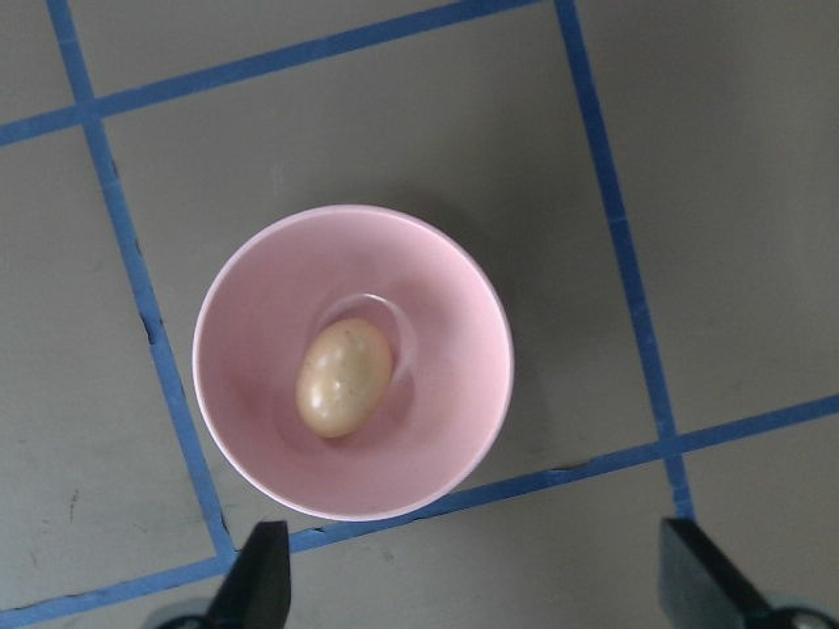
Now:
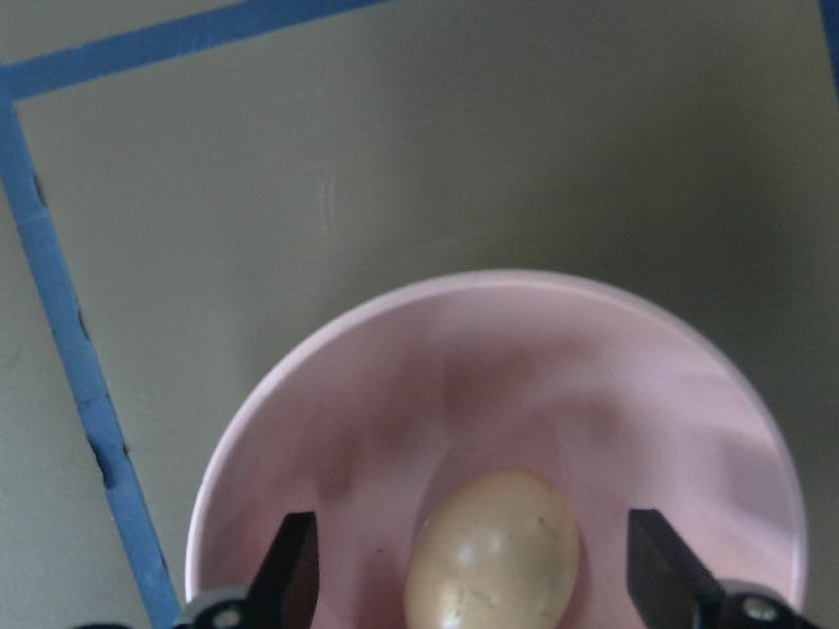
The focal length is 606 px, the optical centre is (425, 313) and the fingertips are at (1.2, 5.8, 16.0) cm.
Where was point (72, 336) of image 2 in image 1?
[132, 253]
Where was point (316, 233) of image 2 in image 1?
[273, 195]
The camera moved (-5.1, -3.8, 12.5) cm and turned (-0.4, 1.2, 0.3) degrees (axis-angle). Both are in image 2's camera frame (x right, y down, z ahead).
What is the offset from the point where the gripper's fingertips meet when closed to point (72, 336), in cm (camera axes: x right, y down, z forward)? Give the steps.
Same point in image 1: (132, 253)
Lens distortion: small
With the camera's turn undone = (132, 253) rotated by (0.4, -1.2, -0.3) degrees = (116, 250)
Parallax in y = 250 - 336 = -86 px
Pixels from centre = 250 - 313 = -63 px
Depth = (focal length * move down - pixels from centre * move ahead) / parallax = (606 * (-3.8) - (-63) * 12.5) / (-86) = (-2302.8 - (-787.5)) / (-86) = -1515.3 / (-86) = 17.6 cm
Right of the camera = (x - centre x) * depth / focal length = (72 - 425) * 17.6 / 606 = -10.3 cm
Down from the camera = (y - centre y) * depth / focal length = (336 - 313) * 17.6 / 606 = 0.7 cm
From the fingertips = (right, down, depth) - fingertips = (-10.3, 0.7, 17.6) - (1.2, 5.8, 16.0) = (-11.5, -5.1, 1.6) cm
Would the fingertips close on that exact spot? no
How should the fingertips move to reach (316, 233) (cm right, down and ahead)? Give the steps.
Same point in image 1: (273, 195)
Lens distortion: small
With the camera's turn undone = (273, 195) rotated by (0.4, -1.2, -0.3) degrees = (259, 191)
Parallax in x = 259 - 316 = -57 px
Pixels from centre = 259 - 425 = -166 px
Depth = (focal length * move right - pixels from centre * move ahead) / parallax = (606 * (-5.1) - (-166) * 12.5) / (-57) = (-3090.6 - (-2075)) / (-57) = -1015.6 / (-57) = 17.8 cm
Right of the camera = (x - centre x) * depth / focal length = (316 - 425) * 17.8 / 606 = -3.2 cm
Down from the camera = (y - centre y) * depth / focal length = (233 - 313) * 17.8 / 606 = -2.3 cm
From the fingertips = (right, down, depth) - fingertips = (-3.2, -2.3, 17.8) - (1.2, 5.8, 16.0) = (-4.4, -8.1, 1.8) cm
Would the fingertips close on that exact spot? no
